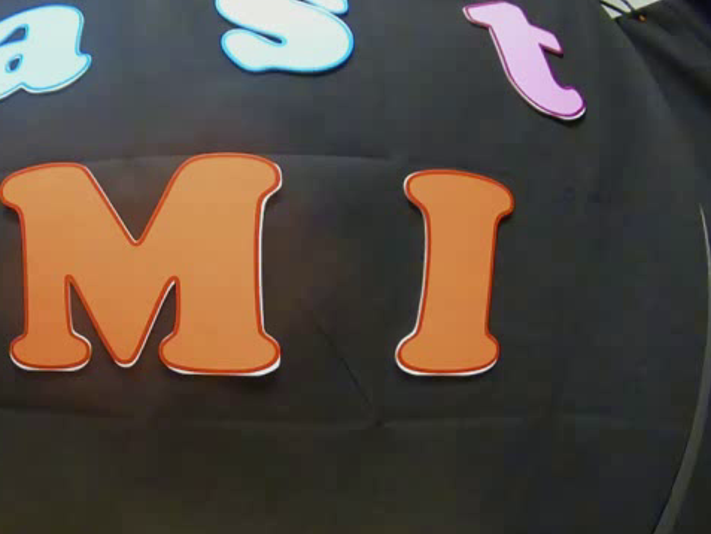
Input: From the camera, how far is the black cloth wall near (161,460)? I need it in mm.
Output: 571 millimeters
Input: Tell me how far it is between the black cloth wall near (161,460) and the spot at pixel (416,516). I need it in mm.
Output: 418 millimeters
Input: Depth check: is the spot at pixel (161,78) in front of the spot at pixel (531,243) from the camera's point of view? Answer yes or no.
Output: yes
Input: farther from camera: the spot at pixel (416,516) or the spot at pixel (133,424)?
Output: the spot at pixel (416,516)
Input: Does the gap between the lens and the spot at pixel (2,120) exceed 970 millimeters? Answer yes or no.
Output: no
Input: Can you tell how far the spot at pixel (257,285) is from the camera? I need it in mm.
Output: 591 millimeters
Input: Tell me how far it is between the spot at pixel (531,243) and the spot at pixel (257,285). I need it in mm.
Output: 409 millimeters
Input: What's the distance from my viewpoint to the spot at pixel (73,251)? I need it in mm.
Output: 541 millimeters
